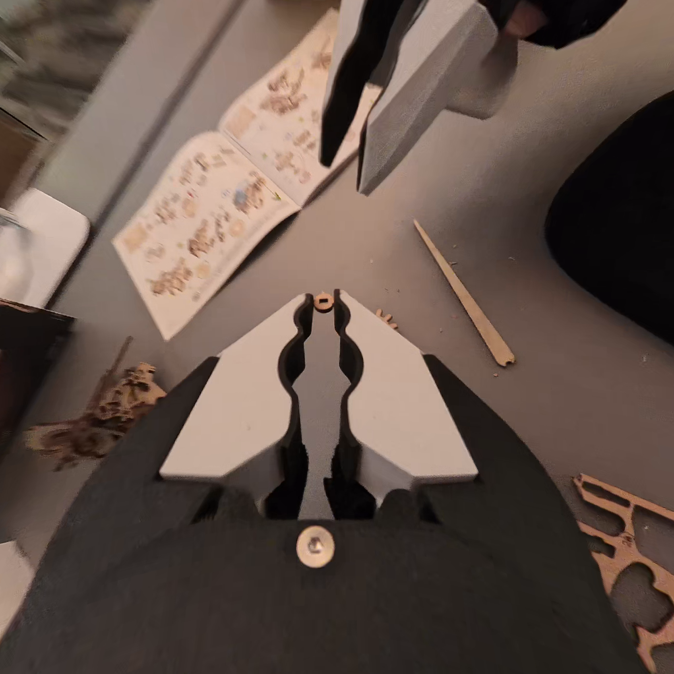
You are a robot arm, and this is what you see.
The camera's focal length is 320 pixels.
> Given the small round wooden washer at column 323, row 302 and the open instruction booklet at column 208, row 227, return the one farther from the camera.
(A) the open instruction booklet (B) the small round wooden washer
(A)
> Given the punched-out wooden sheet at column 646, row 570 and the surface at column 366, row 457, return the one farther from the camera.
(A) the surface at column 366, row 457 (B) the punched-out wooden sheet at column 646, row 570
(B)
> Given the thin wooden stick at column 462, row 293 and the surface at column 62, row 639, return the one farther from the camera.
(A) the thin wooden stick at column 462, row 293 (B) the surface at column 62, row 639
(A)
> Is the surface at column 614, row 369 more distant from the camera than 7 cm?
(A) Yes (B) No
(A)
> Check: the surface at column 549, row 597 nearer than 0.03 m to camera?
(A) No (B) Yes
(A)
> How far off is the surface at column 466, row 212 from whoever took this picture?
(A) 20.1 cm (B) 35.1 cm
(A)
